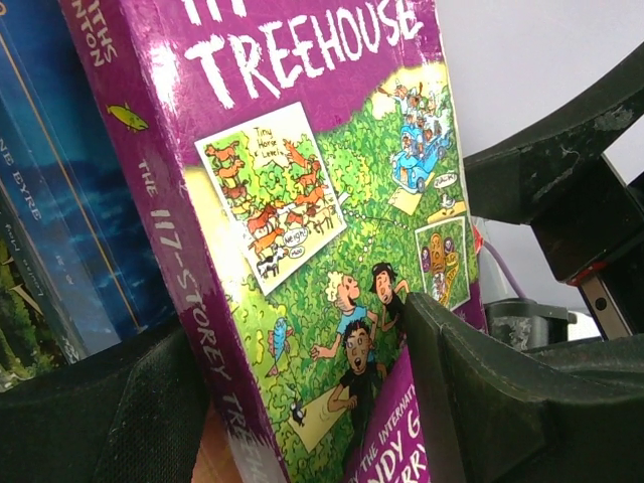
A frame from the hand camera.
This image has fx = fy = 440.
**Question:** How far away from the viewer does the spot at pixel 635,93 sit? Answer in a sentence.
**Answer:** The camera is 17.2 cm from the spot at pixel 635,93.

**Question:** Estimate the camera's range to the spot at pixel 294,248. Tell me briefly.
**Answer:** 11.1 cm or so.

**Question:** Depth of the spot at pixel 108,225 from the viewer? Tell me briefly.
**Answer:** 12.7 cm.

**Question:** At what distance from the camera does the spot at pixel 237,162 appear? Tell me briefly.
**Answer:** Roughly 9.9 cm from the viewpoint.

